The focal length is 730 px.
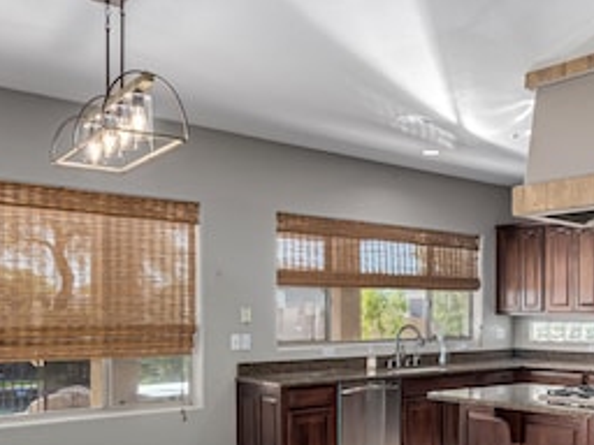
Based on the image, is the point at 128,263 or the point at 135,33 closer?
the point at 135,33

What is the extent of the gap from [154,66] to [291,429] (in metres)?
2.57

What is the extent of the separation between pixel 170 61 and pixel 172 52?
155 millimetres

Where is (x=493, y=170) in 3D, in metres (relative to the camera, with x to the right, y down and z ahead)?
(1.87, -0.50, 6.81)

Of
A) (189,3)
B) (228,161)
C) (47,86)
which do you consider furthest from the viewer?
(228,161)

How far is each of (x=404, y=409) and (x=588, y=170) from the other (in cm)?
294

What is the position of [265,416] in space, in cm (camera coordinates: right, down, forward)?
(-21, 143, 536)

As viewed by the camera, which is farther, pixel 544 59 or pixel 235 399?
pixel 235 399

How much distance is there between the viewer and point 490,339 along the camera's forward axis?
7.36m

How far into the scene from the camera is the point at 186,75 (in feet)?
14.9

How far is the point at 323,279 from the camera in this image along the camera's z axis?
6209mm

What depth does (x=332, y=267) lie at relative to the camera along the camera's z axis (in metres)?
6.28

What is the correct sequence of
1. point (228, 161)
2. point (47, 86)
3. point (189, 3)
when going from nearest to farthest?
point (189, 3) → point (47, 86) → point (228, 161)

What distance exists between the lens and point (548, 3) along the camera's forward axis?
10.4 ft

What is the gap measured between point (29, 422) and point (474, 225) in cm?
442

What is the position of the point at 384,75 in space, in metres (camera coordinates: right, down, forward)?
(0.52, -0.83, 4.25)

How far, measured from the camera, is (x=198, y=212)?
18.5 feet

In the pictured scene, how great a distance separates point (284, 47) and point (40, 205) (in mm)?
2047

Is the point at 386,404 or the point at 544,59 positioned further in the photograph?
the point at 386,404

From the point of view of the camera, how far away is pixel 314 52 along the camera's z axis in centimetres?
399

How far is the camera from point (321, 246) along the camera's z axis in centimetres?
624

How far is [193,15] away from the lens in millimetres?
3656

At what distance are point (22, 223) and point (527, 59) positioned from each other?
3.25 meters
